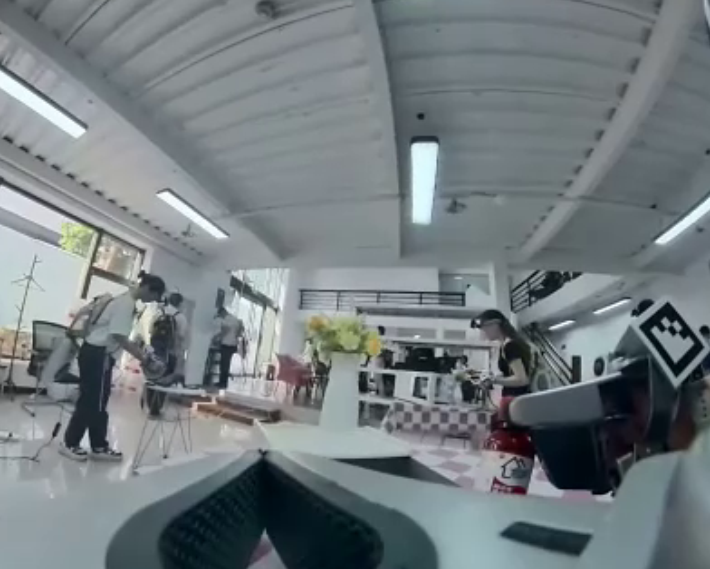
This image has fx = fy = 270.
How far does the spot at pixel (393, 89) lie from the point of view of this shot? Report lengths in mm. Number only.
1910
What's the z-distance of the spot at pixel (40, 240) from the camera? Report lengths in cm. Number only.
200.1
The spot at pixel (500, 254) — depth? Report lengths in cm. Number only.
428.6
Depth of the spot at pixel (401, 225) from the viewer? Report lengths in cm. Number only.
385.4
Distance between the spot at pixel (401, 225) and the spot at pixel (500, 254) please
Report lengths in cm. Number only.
171.5
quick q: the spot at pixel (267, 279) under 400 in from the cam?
Yes.
